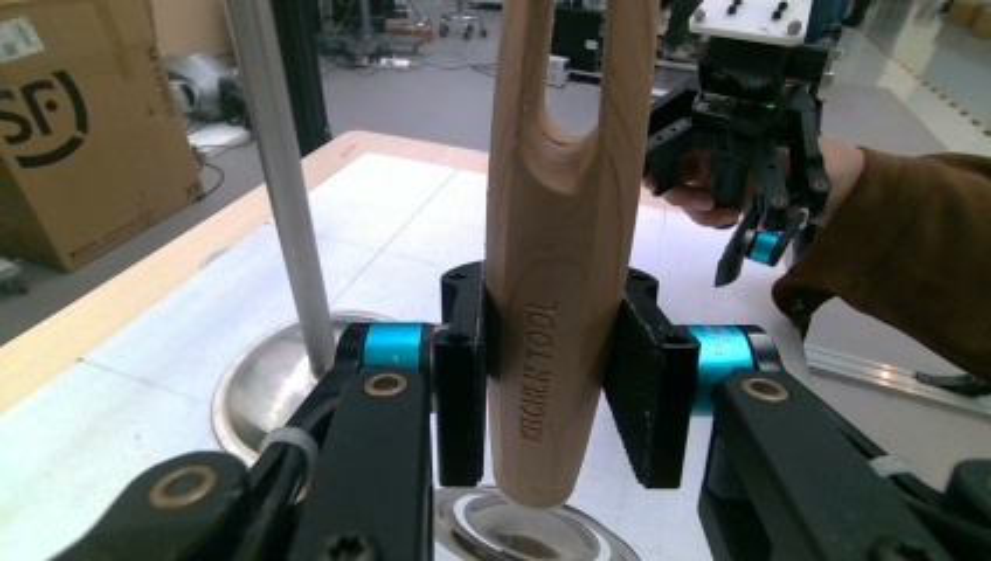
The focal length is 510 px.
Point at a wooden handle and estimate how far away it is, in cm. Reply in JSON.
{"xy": [562, 176], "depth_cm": 8.0}
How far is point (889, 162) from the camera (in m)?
0.33
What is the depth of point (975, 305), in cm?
32.5
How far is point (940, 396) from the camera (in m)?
1.23
